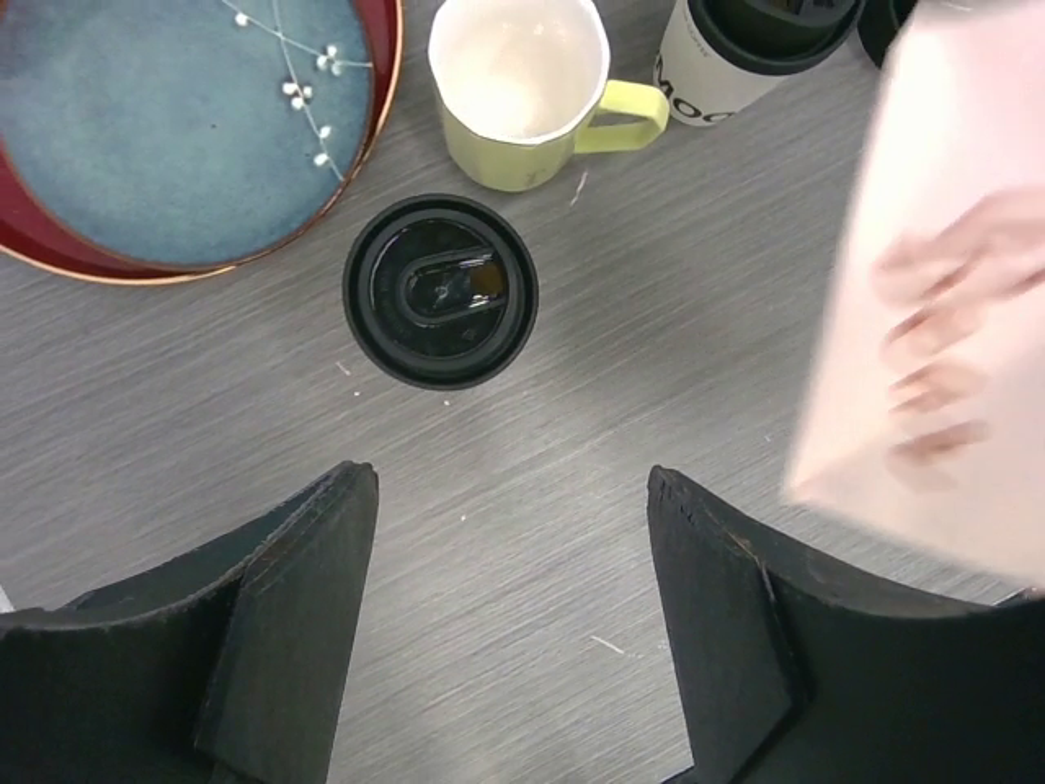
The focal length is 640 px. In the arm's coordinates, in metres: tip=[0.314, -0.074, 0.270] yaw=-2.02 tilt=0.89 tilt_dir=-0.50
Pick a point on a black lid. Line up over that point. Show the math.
Black lid: at (441, 276)
Where the gripper would land: (489, 428)
Error right in the image ≈ -0.024 m
Error up in the image ≈ 0.072 m
Image right, in the arm's axes = (cos(yaw), sin(yaw)) = (cos(-2.02), sin(-2.02)) = (-0.434, -0.901)
Image up, in the arm's axes = (-sin(yaw), cos(yaw)) = (0.901, -0.434)
Move = error right * image right + error up * image up = -0.024 * (-0.434, -0.901) + 0.072 * (0.901, -0.434) = (0.075, -0.010) m
New position = tip + move = (0.314, -0.074) + (0.075, -0.010) = (0.389, -0.084) m
Length of the move = sqrt(0.075^2 + (-0.010)^2) = 0.076 m
Lined up before moving (within 0.02 m)? 0.076 >= 0.02, so no
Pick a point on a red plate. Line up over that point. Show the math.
Red plate: at (30, 236)
Where the gripper would land: (489, 428)
Error right in the image ≈ -0.271 m
Error up in the image ≈ 0.115 m
Image right, in the arm's axes = (cos(yaw), sin(yaw)) = (cos(-2.02), sin(-2.02)) = (-0.434, -0.901)
Image up, in the arm's axes = (-sin(yaw), cos(yaw)) = (0.901, -0.434)
Move = error right * image right + error up * image up = -0.271 * (-0.434, -0.901) + 0.115 * (0.901, -0.434) = (0.221, 0.194) m
New position = tip + move = (0.314, -0.074) + (0.221, 0.194) = (0.535, 0.120) m
Length of the move = sqrt(0.221^2 + 0.194^2) = 0.294 m
Lined up before moving (within 0.02 m)? 0.294 >= 0.02, so no
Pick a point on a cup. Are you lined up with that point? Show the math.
Cup: at (520, 66)
Where the gripper would land: (489, 428)
Error right in the image ≈ 0.013 m
Error up in the image ≈ 0.172 m
Image right, in the arm's axes = (cos(yaw), sin(yaw)) = (cos(-2.02), sin(-2.02)) = (-0.434, -0.901)
Image up, in the arm's axes = (-sin(yaw), cos(yaw)) = (0.901, -0.434)
Move = error right * image right + error up * image up = 0.013 * (-0.434, -0.901) + 0.172 * (0.901, -0.434) = (0.149, -0.086) m
New position = tip + move = (0.314, -0.074) + (0.149, -0.086) = (0.463, -0.160) m
Length of the move = sqrt(0.149^2 + (-0.086)^2) = 0.172 m
Lined up (within 0.02 m)? 0.172 >= 0.02, so no
